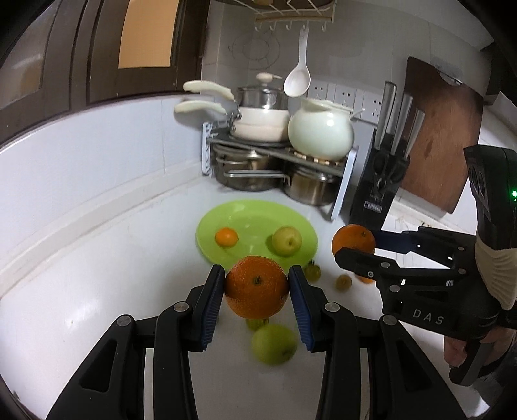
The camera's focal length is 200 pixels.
Question: Does reaching the yellow-green apple at (287,241) with the camera take a longer move than reaching the green apple at (274,344)? Answer in JSON.
Answer: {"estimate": "yes"}

Question: If they were exactly equal in size, which would fill less of the frame: the yellow-green apple at (287,241) or the green apple at (274,344)? Answer in JSON.
Answer: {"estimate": "the yellow-green apple"}

